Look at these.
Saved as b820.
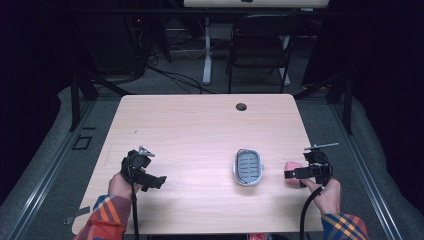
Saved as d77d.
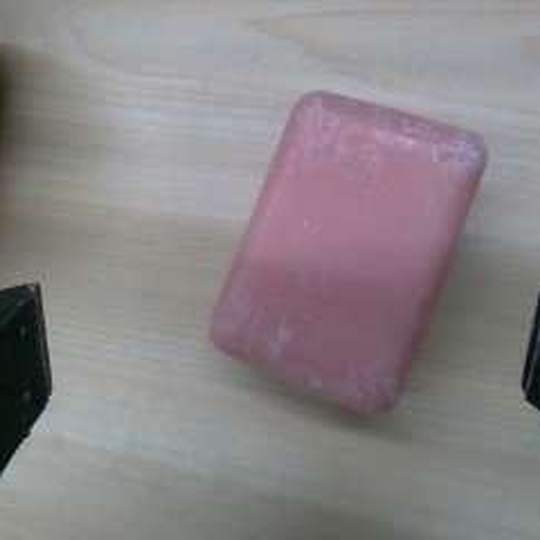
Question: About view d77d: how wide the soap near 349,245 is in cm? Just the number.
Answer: 5.0

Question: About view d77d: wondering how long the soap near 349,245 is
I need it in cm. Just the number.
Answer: 7.4

